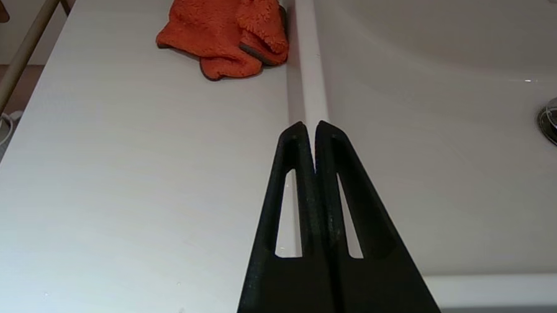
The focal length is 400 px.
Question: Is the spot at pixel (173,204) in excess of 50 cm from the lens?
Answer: no

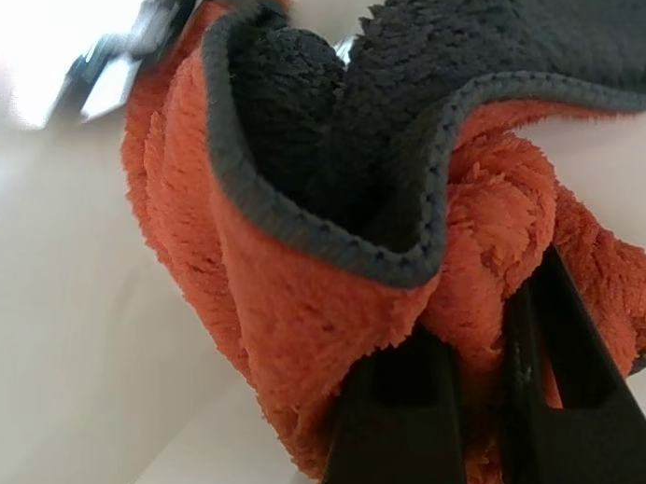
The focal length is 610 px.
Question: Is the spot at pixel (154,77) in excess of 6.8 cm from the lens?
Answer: yes

